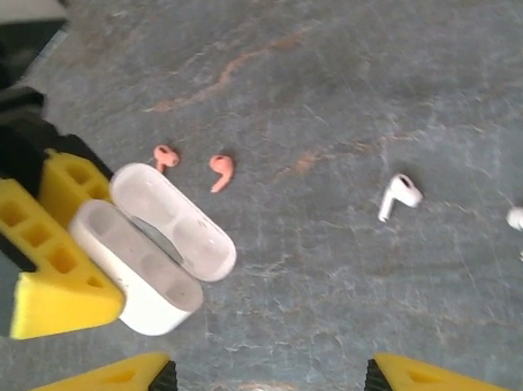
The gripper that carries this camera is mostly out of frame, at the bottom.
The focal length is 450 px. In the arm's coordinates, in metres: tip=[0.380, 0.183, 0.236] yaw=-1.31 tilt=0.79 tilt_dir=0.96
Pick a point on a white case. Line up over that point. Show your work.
White case: pixel (152, 267)
Where the gripper would land: (464, 298)
Gap right in the image ≈ -0.081 m
Gap up in the image ≈ 0.021 m
Image right, in the arm's axes = (cos(yaw), sin(yaw)) = (cos(-1.31), sin(-1.31)) = (0.258, -0.966)
Image up, in the arm's axes = (-sin(yaw), cos(yaw)) = (0.966, 0.258)
Move = gap right * image right + gap up * image up = -0.081 * (0.258, -0.966) + 0.021 * (0.966, 0.258) = (-0.001, 0.084) m
Goal = tip + move = (0.380, 0.183) + (-0.001, 0.084) = (0.379, 0.267) m
Length of the move = sqrt((-0.001)^2 + 0.084^2) = 0.084 m
Already lined up (within 0.02 m)? 0.084 >= 0.02, so no
